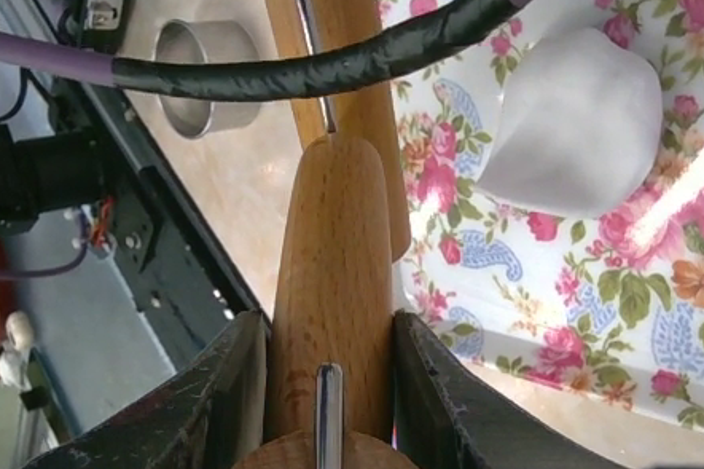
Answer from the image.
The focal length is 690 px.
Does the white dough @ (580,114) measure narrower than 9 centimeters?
yes
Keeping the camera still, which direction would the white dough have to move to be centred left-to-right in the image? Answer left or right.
left
